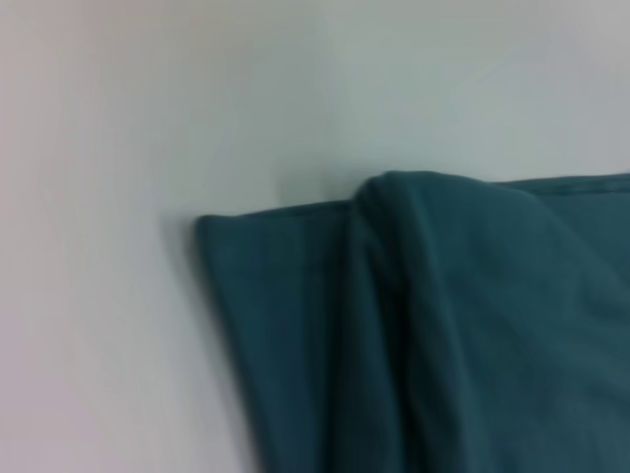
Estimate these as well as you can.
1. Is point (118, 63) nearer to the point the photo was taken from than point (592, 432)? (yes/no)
Yes
